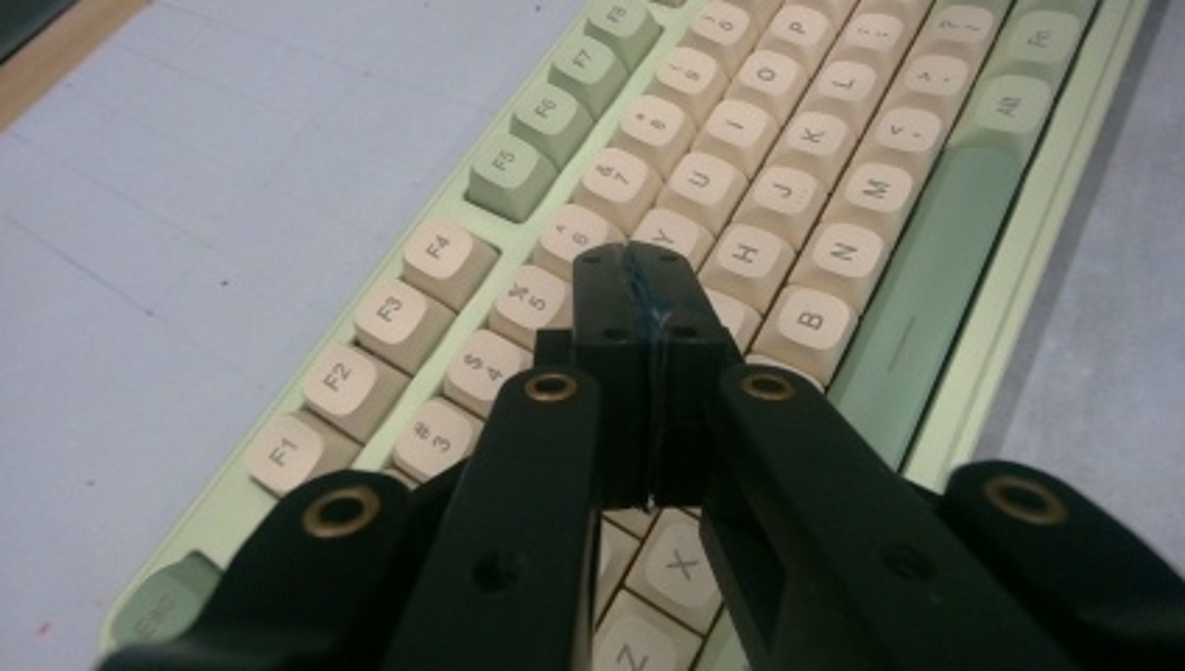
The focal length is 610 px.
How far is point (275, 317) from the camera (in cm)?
19.6
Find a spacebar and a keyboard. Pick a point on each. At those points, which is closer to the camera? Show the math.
Spacebar: at (890, 370), depth ≈ 12.2 cm
Keyboard: at (834, 143), depth ≈ 14.7 cm
Compare the depths: 12.2 < 14.7
Closer to the camera: spacebar
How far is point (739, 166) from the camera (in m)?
0.15
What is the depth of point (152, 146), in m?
0.25
